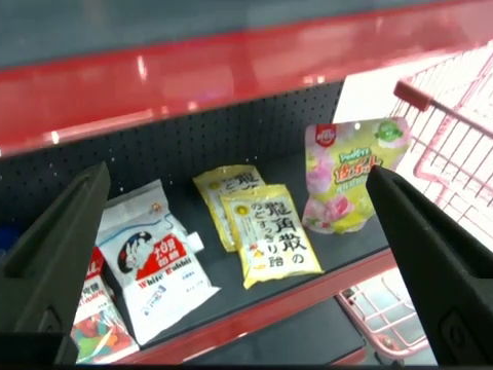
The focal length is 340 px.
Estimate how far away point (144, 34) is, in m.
0.188
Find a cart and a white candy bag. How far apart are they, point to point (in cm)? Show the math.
Cart: pixel (475, 127), depth ≈ 49.0 cm
White candy bag: pixel (144, 242), depth ≈ 53.5 cm
Difference in the image plane ≈ 52.5 cm
Depth difference = 53.5 - 49.0 = 4.5 cm
Straight-line distance = √(difference in the image plane² + depth difference²) = √(52.5² + 4.5²) = 52.7 cm
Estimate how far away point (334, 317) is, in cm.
90.5
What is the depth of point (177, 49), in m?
0.192
